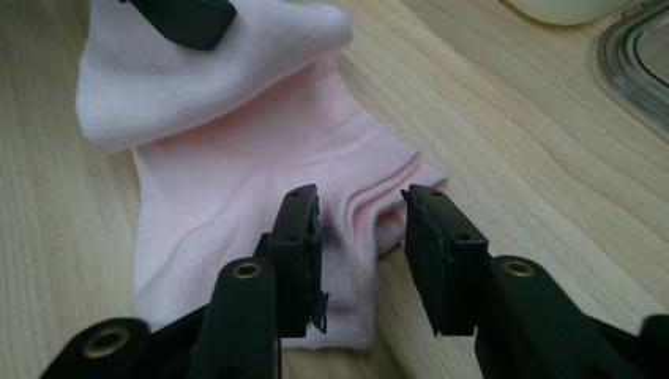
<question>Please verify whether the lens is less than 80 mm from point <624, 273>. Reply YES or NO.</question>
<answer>NO.</answer>
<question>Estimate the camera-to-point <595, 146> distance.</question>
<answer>Roughly 130 mm.</answer>
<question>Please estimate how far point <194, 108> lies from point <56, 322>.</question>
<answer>Roughly 79 mm.</answer>
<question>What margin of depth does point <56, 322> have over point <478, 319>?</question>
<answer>Roughly 38 mm.</answer>
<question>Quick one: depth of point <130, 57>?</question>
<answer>Roughly 95 mm.</answer>
